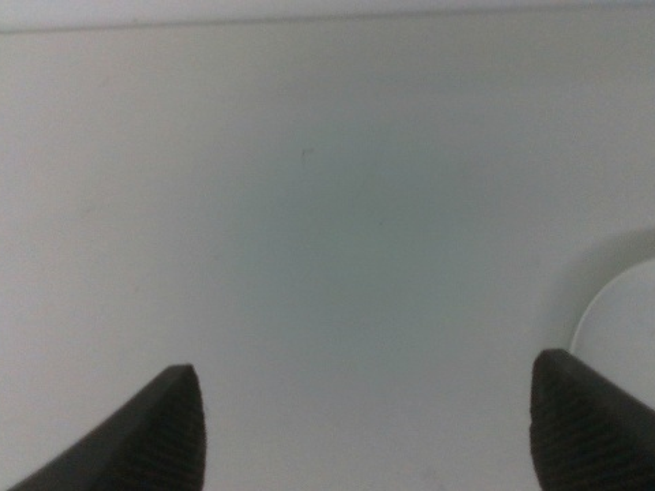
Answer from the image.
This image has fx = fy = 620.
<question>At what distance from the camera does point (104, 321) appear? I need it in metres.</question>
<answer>I'd estimate 0.386 m.</answer>
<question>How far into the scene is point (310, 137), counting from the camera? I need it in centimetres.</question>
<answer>I'd say 44.9 cm.</answer>
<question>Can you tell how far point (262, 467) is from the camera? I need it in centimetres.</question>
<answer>About 35.9 cm.</answer>
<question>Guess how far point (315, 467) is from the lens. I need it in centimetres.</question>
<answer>36.0 cm.</answer>
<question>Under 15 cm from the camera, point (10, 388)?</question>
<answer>nope</answer>
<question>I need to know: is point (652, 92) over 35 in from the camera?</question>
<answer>nope</answer>
